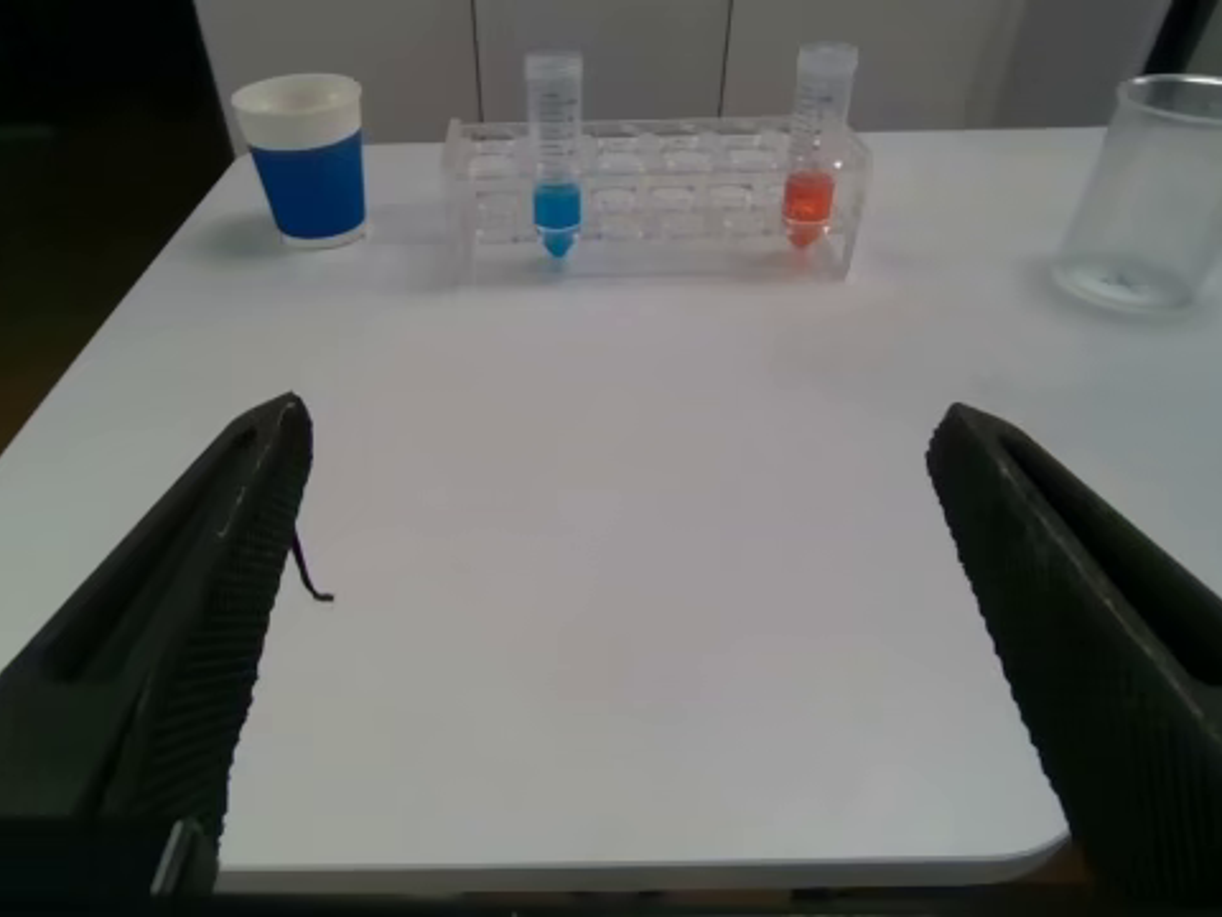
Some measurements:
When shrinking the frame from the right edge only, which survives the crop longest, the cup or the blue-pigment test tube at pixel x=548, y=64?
The cup

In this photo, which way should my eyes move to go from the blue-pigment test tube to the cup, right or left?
Left

